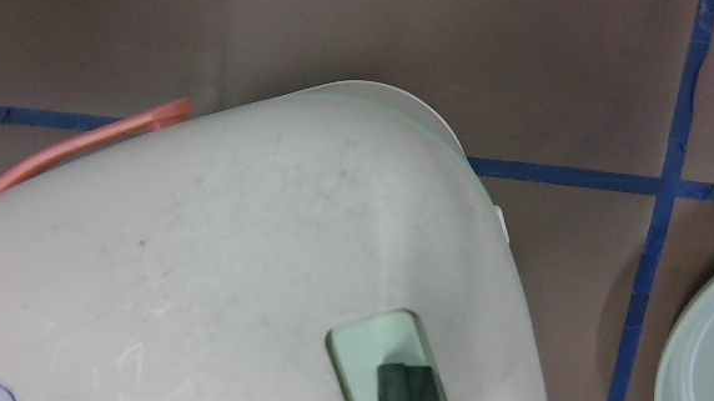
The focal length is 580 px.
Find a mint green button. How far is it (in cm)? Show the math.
Pixel: (366, 359)
Opposite edges: (339, 381), (428, 349)
Apparent size = √((428 − 339)² + (381 − 349)²) = 95 px
True size ≈ 2.6 cm
Depth = focal length × true size ÷ apparent size = 580 × 2.6 ÷ 95 = 15.9 cm
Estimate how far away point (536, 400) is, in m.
0.17
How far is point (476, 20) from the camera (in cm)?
30.0
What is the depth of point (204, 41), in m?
0.32
